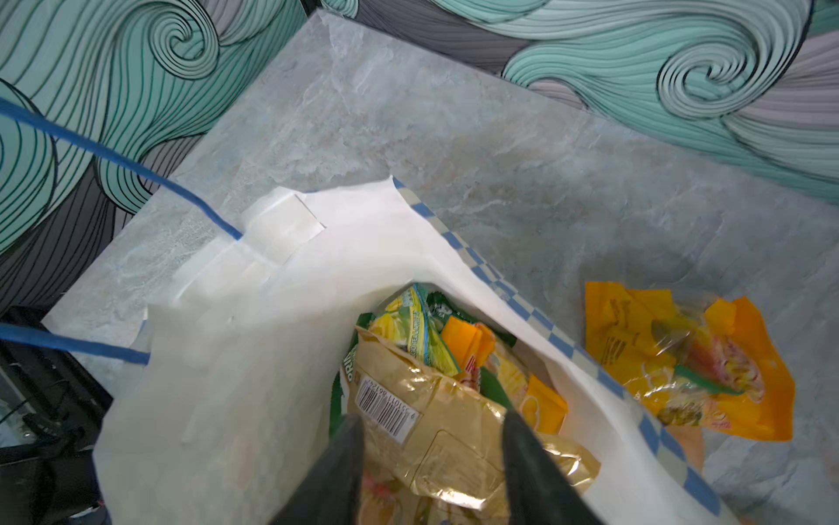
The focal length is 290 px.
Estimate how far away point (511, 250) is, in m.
0.416
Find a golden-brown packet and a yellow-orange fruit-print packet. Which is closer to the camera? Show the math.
Golden-brown packet: pixel (432, 425), depth ≈ 21.7 cm
Yellow-orange fruit-print packet: pixel (700, 365), depth ≈ 27.7 cm
Depths: 21.7 < 27.7
Closer: golden-brown packet
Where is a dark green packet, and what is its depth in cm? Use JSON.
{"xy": [441, 307], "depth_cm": 36.0}
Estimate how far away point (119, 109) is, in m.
0.469
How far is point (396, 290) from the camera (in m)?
0.352
